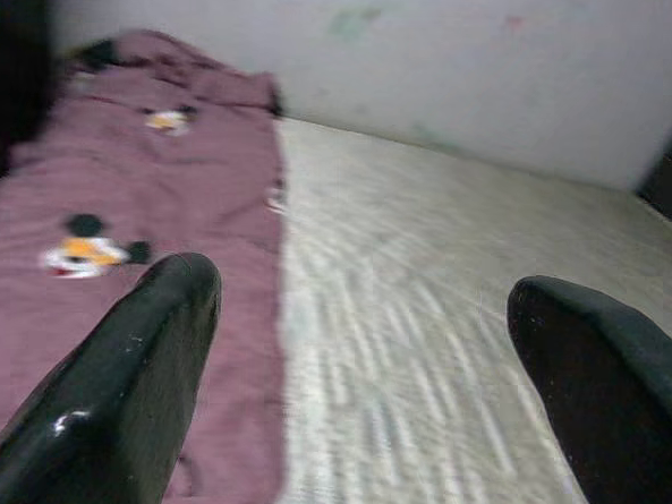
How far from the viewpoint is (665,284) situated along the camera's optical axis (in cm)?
106.4

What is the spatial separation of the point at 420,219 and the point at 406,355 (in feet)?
1.389

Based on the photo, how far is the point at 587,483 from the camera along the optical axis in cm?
7.4

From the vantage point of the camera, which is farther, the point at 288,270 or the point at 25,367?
the point at 288,270

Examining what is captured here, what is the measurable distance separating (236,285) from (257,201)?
23.9 cm

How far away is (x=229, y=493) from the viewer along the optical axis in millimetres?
378

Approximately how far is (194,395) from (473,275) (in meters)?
0.806

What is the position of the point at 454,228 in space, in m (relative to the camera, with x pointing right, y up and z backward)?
(0.257, 0.052, -0.990)

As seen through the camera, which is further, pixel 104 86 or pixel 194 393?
pixel 104 86

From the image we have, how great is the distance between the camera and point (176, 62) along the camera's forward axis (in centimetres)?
109.9

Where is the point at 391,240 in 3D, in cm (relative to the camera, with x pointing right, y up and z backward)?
(10.5, 2.2, -86.8)

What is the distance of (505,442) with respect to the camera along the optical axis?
0.544 m

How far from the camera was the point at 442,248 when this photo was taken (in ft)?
2.944

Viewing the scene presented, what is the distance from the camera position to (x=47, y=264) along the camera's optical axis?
56.5 centimetres

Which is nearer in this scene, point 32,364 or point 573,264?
point 32,364

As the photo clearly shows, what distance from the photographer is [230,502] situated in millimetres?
371

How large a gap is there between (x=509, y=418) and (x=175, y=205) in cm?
57.0

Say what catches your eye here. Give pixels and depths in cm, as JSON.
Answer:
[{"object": "purple blanket", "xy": [109, 224], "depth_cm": 65.8}]
